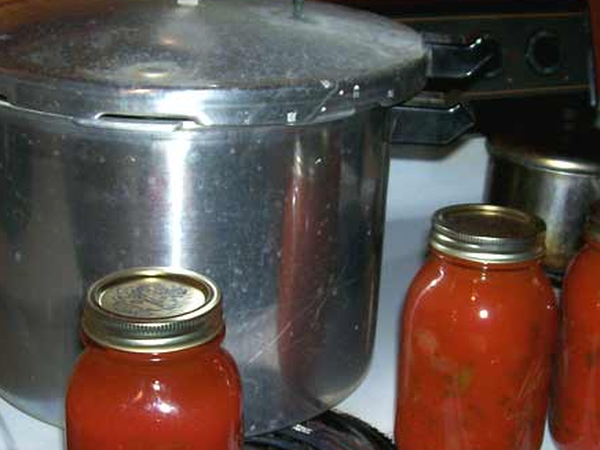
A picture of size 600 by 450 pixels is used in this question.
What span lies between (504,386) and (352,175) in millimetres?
186

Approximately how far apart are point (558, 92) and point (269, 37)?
64 centimetres

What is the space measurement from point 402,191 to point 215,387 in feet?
2.34

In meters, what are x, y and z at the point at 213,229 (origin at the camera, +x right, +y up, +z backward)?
(-0.06, 0.00, -0.68)

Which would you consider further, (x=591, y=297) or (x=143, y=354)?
(x=591, y=297)

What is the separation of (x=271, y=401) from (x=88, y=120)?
0.25 metres

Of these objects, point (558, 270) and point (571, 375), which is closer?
point (571, 375)

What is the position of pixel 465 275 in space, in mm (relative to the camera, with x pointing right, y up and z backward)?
(113, -35, -676)

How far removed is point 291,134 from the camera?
0.67 metres

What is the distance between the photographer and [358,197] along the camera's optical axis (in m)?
0.74

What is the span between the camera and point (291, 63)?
2.21ft

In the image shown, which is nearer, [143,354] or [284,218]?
[143,354]

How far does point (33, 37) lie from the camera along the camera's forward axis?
0.70 m

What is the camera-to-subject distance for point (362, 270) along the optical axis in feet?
2.53

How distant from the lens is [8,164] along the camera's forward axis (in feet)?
2.31

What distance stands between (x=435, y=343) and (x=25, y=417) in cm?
34

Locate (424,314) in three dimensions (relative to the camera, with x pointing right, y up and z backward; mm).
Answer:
(88, -63, -697)

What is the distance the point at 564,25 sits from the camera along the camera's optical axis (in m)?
1.25

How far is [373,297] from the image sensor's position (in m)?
0.80

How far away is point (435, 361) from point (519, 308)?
0.23 feet

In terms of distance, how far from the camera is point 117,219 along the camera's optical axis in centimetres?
67

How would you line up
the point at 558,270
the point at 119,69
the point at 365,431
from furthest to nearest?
1. the point at 558,270
2. the point at 365,431
3. the point at 119,69

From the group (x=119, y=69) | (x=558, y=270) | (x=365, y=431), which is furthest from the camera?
(x=558, y=270)
